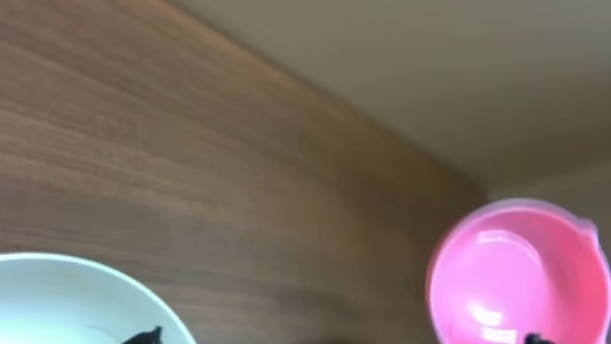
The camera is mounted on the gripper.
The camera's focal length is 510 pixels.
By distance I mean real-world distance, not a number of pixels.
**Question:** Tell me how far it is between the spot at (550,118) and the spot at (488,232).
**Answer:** 0.512 m

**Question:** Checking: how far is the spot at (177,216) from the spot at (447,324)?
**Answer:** 0.227 m

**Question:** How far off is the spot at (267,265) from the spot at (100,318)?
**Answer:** 0.208 m

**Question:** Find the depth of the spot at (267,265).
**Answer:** 0.439 m

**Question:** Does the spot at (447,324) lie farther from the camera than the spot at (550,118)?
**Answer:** no

